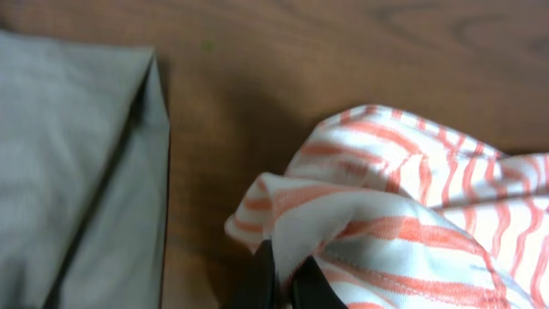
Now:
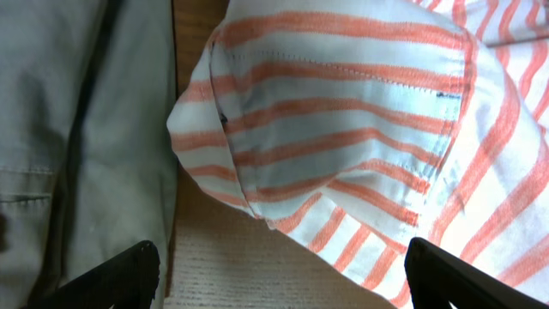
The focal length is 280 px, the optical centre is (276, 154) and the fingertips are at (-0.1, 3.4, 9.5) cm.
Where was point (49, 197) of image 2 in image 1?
out of view
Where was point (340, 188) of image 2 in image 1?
out of view
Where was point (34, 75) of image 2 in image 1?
[20, 255]
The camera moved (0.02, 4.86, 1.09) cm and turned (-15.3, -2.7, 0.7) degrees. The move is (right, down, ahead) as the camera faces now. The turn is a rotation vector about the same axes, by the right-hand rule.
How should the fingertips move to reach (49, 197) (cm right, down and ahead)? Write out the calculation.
Same point in image 1: out of view, so can't triangulate
Depth ≈ 13.5 cm
Right of the camera ≈ -11.2 cm
Down from the camera ≈ 2.1 cm
Offset = (right, down, depth) - fingertips = (-11.2, 2.1, 13.5) - (-0.1, 3.4, 9.5) = (-11.1, -1.3, 4.0) cm
Between the fingers? no
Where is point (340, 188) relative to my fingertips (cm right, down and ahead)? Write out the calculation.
Same point in image 1: out of view, so can't triangulate
Depth ≈ 15.4 cm
Right of the camera = (x - centre x) · depth / focal length = (340 - 276) · 15.4 / 280 = 3.5 cm
Down from the camera = (y - centre y) · depth / focal length = (188 - 154) · 15.4 / 280 = 1.9 cm
Offset = (right, down, depth) - fingertips = (3.5, 1.9, 15.4) - (-0.1, 3.4, 9.5) = (3.6, -1.5, 5.9) cm
Between the fingers? no
